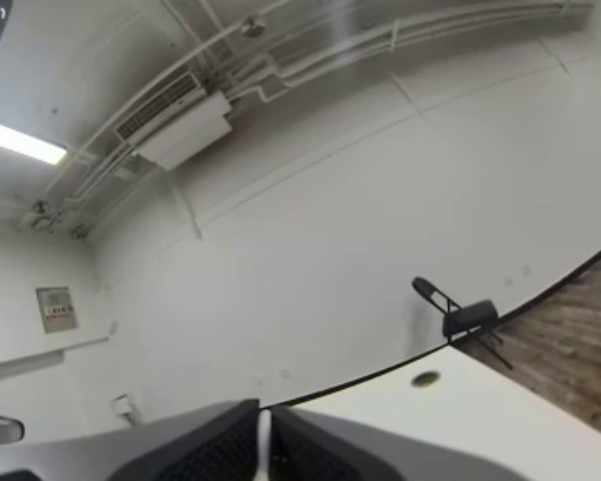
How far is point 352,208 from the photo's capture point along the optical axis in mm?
2469

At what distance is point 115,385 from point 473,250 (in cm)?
441.8

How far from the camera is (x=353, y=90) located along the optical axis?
265.6 centimetres

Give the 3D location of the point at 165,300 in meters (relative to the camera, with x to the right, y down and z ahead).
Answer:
(-1.603, 0.693, 2.666)

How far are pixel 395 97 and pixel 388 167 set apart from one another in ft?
2.763

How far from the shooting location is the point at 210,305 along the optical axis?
8.403 ft

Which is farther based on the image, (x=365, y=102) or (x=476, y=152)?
(x=365, y=102)

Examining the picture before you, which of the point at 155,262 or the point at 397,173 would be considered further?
the point at 155,262

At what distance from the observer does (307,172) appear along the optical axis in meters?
2.602

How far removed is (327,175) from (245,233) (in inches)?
40.51

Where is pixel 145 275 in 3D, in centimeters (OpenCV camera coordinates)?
(-193.3, 40.2, 276.5)

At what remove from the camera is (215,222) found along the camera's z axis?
2700 millimetres

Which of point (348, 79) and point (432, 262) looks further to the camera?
point (348, 79)

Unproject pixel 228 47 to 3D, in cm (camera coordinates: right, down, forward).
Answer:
(-64.5, -197.3, 220.4)

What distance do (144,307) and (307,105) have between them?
3.098 m

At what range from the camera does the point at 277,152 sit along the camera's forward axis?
2.692 metres

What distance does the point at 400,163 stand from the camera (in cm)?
245.3

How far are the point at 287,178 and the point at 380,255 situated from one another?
47.52 inches

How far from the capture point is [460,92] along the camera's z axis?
8.051 ft

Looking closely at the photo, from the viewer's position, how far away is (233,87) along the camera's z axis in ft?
7.172

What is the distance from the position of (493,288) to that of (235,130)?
3.178 meters
